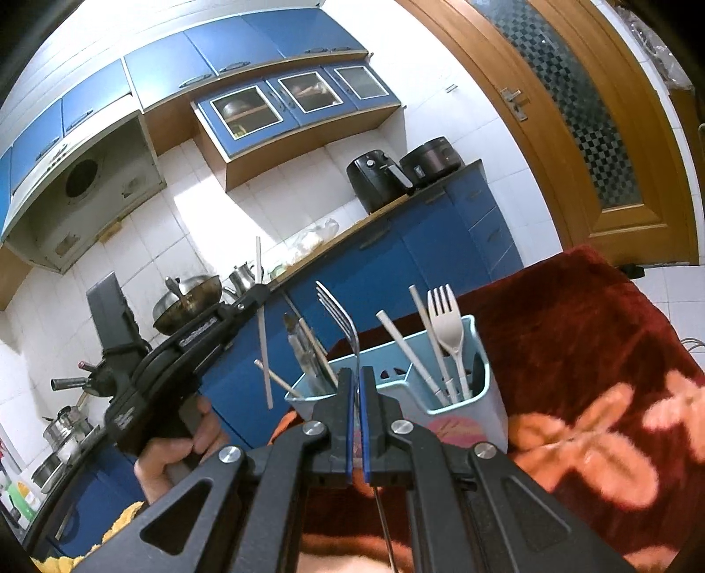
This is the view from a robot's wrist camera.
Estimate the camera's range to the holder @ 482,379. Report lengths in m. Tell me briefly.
The holder @ 482,379 appears at a camera distance of 0.188 m.
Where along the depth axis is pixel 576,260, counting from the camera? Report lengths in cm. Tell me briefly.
From the viewpoint of this photo, pixel 576,260 is 30.2 cm away.
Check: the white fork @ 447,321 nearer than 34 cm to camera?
yes
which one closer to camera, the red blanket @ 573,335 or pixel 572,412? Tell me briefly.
For the red blanket @ 573,335 versus pixel 572,412, closer to the camera is pixel 572,412.
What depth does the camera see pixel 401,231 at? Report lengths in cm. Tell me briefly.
The distance from the camera to pixel 401,231 is 96.8 cm.
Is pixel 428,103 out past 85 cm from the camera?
yes
